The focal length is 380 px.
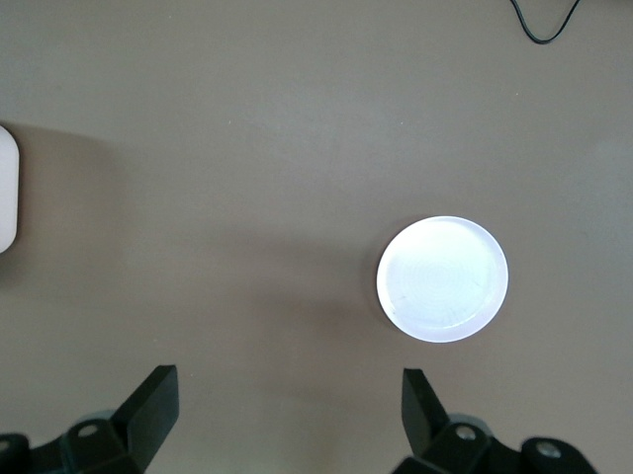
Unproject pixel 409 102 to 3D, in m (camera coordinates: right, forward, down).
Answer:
(0.126, 0.527, -0.189)

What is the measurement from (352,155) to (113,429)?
0.475 meters

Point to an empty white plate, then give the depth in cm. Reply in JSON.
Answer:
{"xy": [443, 280], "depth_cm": 55.8}

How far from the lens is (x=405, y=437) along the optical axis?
1.977ft

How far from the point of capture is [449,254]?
552mm

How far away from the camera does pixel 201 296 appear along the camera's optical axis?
580mm

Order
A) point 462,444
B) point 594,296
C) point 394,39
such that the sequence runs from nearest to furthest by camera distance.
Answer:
point 462,444, point 394,39, point 594,296

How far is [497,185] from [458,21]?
22.9cm

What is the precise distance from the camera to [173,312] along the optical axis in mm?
585

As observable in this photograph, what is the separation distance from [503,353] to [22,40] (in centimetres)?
83.1

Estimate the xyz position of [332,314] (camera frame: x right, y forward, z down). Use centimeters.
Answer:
(2.1, 57.6, 11.4)

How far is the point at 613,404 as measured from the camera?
0.581m

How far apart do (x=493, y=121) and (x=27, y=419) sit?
857 mm

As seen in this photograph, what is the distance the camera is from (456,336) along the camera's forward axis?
564mm

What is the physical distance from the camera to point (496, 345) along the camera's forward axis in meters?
0.574

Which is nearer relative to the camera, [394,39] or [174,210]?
[394,39]

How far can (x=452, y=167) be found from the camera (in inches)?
21.19

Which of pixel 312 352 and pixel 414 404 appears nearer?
pixel 414 404
